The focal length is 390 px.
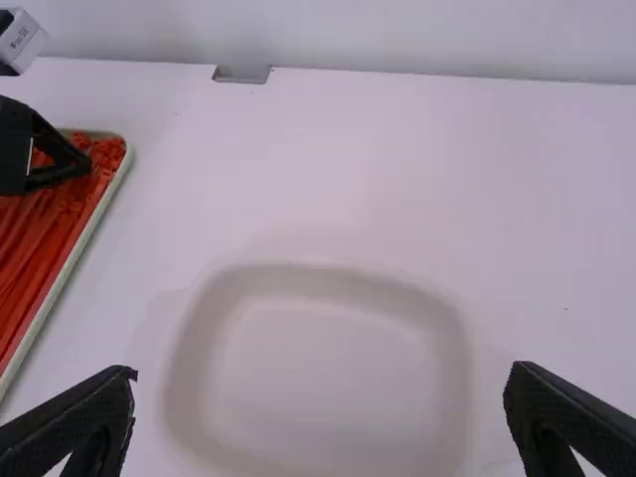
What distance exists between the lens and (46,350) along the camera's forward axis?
0.287 meters

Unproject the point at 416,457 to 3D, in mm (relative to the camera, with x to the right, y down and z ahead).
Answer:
(59, 130, 234)

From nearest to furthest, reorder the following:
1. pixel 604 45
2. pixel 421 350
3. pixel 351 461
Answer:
1. pixel 351 461
2. pixel 421 350
3. pixel 604 45

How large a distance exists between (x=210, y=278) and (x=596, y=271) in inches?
11.31

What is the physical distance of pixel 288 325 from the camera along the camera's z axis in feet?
0.933

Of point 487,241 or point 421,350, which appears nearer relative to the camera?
point 421,350

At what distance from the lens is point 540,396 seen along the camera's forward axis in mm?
81

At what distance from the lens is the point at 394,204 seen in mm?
339

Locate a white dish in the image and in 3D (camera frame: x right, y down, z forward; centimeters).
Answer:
(298,273), at (-1.5, 2.2, 27.8)

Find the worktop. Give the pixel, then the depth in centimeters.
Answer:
[417,129], 38.4 centimeters

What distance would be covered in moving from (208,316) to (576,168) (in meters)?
0.340

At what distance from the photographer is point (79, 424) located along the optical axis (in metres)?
0.075

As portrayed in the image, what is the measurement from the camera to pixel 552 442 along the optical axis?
81 mm

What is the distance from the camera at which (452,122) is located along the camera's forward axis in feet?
1.270

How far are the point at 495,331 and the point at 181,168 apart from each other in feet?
1.010

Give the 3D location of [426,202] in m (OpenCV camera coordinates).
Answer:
(0.093, -0.035, 0.338)

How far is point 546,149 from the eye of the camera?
362mm

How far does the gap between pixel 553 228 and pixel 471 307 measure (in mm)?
104

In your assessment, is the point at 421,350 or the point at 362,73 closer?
the point at 421,350
